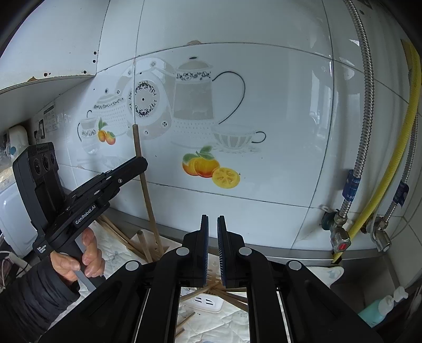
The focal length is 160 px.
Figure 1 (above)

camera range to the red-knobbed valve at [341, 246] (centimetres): 17.6
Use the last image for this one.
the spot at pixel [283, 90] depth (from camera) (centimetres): 18.5
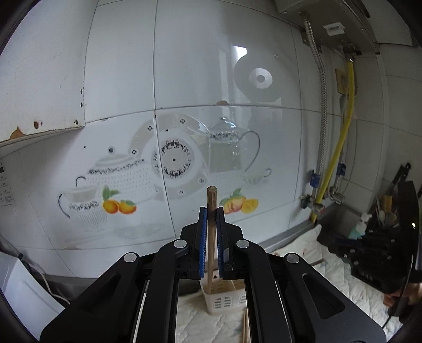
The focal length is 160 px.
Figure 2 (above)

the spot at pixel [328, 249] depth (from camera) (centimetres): 45.0
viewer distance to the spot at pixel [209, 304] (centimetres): 27.1
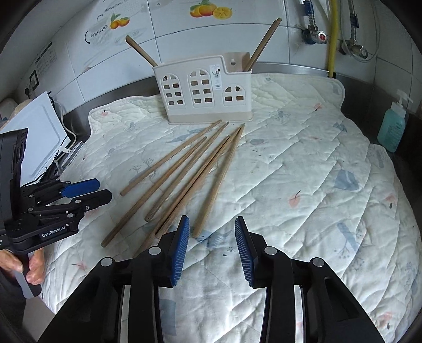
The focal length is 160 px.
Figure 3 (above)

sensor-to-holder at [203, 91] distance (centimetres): 29.1
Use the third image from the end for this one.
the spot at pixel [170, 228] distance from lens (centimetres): 35.0
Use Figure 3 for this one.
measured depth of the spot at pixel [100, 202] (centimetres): 16.3
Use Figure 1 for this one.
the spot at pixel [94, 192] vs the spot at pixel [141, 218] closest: spot at pixel [94, 192]
